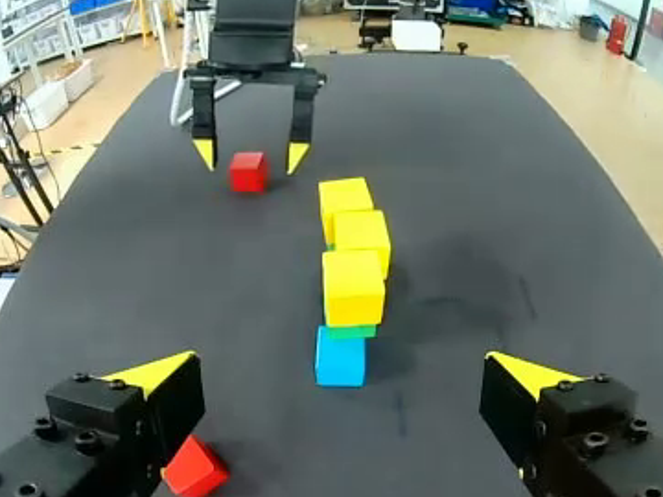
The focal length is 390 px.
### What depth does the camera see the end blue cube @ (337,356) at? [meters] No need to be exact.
0.23 m

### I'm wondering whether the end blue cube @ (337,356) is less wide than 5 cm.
Yep

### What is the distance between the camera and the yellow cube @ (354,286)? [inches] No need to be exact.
8 in

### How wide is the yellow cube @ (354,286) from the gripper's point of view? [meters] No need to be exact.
0.03 m

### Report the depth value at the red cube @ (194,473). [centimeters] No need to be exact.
17 cm

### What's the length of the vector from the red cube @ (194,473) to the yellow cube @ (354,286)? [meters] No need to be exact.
0.14 m

